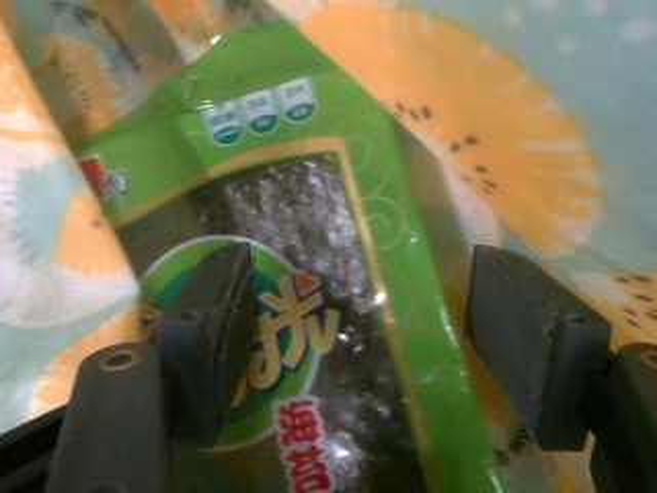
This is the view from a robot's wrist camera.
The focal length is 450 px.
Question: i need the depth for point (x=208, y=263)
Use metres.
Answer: 0.086

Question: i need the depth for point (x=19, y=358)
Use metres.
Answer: 0.096

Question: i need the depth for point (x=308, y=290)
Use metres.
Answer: 0.112

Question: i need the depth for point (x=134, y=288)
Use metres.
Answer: 0.093

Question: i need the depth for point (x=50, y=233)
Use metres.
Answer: 0.099

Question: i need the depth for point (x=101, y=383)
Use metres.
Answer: 0.060

